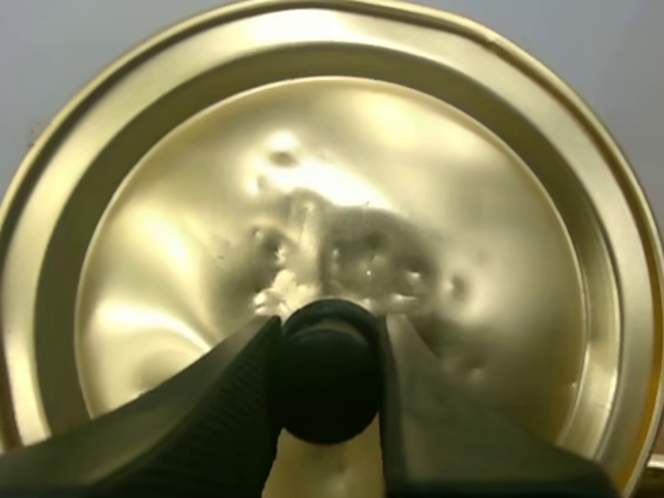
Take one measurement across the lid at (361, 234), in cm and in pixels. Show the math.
True size ≈ 16.0 cm
Opposite edges: (0, 210), (661, 254)
Apparent size = √((661 - 0)² + (254 - 210)²) = 662 px
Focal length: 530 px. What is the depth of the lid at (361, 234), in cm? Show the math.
Depth = focal length · true size / apparent size = 530 · 16.0 / 662 = 12.8 cm
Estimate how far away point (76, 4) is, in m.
0.194
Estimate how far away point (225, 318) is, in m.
0.136
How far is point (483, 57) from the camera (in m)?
0.129
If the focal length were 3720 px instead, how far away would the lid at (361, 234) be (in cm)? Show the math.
Depth = focal length · true size / apparent size = 3720 · 16.0 / 662 = 89.9 cm
